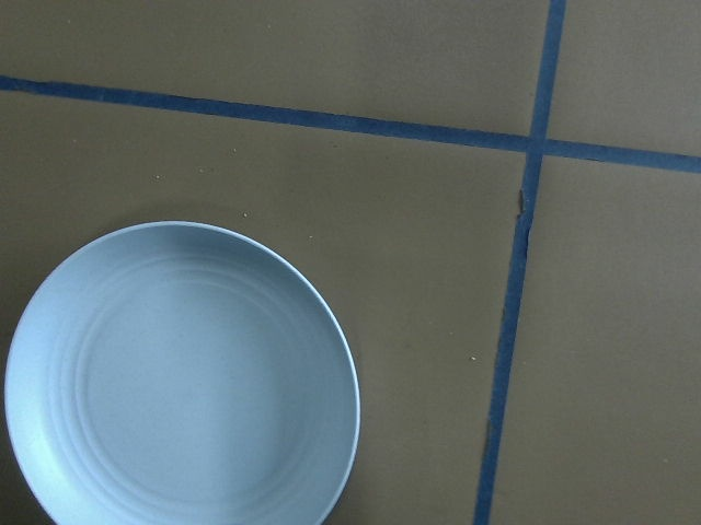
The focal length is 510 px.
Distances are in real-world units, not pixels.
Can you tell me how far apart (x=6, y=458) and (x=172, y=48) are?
1.014 feet

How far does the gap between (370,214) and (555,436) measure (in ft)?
0.62

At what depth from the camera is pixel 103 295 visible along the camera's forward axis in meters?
0.33

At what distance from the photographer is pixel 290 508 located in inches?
12.97

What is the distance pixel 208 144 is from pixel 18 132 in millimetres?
135

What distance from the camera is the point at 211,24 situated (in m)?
0.33

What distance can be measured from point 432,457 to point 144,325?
21.1cm

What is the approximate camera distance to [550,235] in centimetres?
32.3

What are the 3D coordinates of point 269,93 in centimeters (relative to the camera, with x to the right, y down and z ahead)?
(-5.4, -11.0, 33.2)

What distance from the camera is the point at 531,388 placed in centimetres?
32.8

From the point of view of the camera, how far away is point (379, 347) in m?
0.34

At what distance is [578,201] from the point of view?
321 millimetres

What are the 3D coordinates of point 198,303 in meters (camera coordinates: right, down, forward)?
(-0.102, 0.028, 0.336)

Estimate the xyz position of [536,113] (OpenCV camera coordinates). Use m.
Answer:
(0.116, -0.094, 0.320)

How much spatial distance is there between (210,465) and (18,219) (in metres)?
0.22

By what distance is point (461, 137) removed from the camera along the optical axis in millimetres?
324

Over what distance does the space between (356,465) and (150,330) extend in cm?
16.5

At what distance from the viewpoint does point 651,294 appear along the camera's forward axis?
320 millimetres
